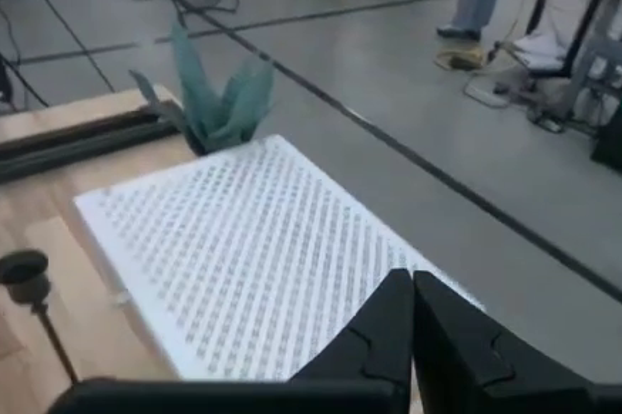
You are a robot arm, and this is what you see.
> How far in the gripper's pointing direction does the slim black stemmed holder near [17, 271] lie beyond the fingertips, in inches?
The slim black stemmed holder near [17, 271]: 7 in.
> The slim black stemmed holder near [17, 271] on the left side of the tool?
Yep
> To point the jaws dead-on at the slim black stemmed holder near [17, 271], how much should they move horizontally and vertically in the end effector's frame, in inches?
The gripper should go 10 in left and 4 in down.
